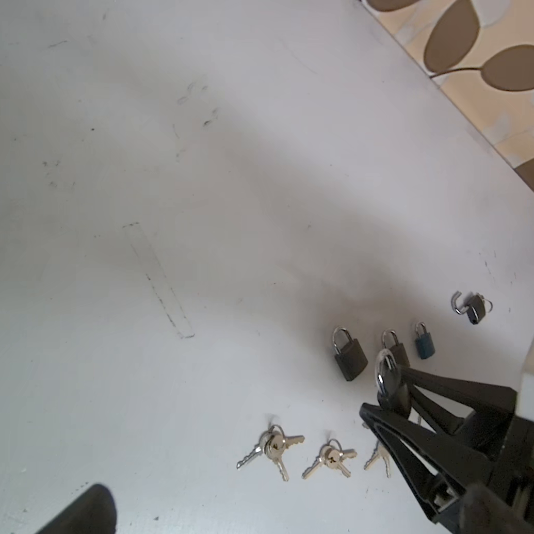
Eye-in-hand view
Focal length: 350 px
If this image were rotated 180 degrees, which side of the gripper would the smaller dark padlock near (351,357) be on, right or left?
left
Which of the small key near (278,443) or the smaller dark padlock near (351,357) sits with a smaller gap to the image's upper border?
the smaller dark padlock
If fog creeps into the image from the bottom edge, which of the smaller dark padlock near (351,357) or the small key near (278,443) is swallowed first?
the small key
